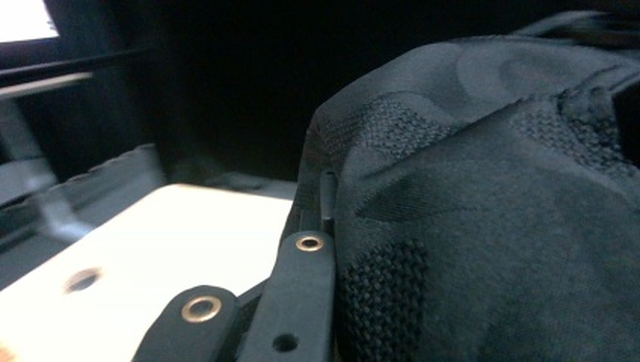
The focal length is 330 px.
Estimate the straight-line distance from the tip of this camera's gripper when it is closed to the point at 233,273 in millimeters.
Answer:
353

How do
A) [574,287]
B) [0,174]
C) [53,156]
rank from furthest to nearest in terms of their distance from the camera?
[53,156]
[0,174]
[574,287]

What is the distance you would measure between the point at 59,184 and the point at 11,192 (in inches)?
26.42

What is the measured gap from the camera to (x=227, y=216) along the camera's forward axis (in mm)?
545

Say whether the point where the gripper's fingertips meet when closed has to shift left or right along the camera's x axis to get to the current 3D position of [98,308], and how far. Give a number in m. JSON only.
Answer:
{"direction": "left", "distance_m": 0.273}

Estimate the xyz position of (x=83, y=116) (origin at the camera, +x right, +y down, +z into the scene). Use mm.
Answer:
(-1499, -409, 2059)

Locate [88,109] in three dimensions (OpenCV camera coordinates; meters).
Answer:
(-1.480, -0.460, 2.073)

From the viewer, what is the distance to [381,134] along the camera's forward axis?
0.085m

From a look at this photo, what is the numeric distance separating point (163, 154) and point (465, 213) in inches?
64.09

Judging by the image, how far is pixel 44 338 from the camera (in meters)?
0.355

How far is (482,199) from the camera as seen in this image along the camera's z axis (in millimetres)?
63

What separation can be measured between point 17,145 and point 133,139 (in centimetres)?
101.8

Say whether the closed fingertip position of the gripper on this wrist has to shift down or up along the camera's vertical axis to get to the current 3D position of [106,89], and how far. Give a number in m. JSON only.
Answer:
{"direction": "up", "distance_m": 0.614}

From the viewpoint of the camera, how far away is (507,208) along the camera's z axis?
0.200 feet

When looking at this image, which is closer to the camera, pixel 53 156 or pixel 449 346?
pixel 449 346

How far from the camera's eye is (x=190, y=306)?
0.061 m

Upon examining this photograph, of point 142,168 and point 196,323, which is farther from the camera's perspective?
point 142,168

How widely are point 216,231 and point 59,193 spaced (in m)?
2.079

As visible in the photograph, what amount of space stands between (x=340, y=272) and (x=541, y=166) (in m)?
0.046

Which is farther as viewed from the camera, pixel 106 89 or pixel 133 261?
pixel 106 89

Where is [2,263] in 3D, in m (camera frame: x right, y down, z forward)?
(-1.396, 0.360, 1.432)

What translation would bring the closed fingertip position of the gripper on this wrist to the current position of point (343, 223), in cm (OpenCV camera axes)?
(-0.4, 0.3, -3.5)

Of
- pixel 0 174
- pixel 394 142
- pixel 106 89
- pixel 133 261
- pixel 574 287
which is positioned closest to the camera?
pixel 574 287

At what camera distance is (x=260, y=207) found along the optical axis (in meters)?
0.564

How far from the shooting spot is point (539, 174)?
2.49 inches

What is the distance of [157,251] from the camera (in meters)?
0.474
